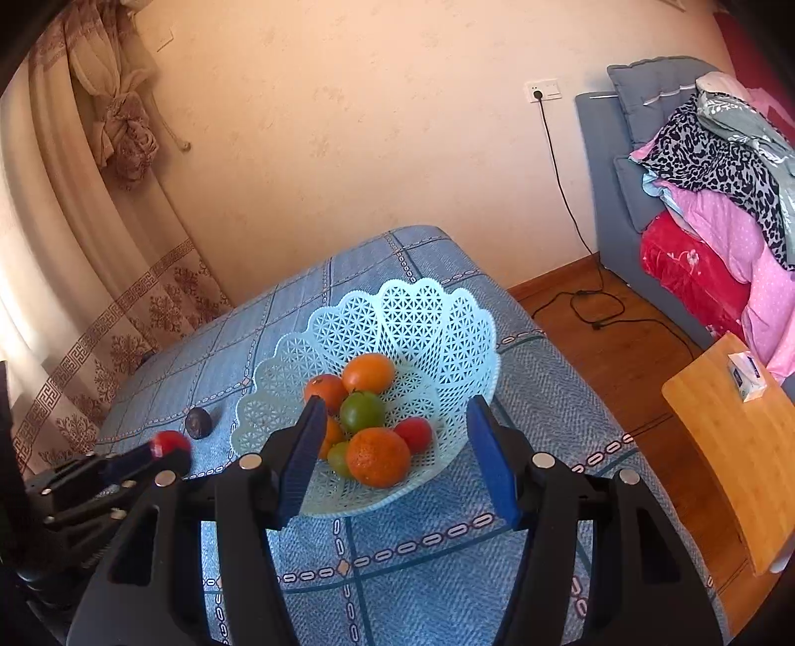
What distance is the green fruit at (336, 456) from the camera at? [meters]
0.19 m
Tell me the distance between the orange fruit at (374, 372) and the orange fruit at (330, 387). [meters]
0.04 m
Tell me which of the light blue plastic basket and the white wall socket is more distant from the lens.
The white wall socket
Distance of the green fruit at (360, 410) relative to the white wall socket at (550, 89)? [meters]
1.40 m
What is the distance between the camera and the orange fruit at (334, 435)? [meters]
0.21 m
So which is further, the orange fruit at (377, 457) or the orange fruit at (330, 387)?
The orange fruit at (330, 387)
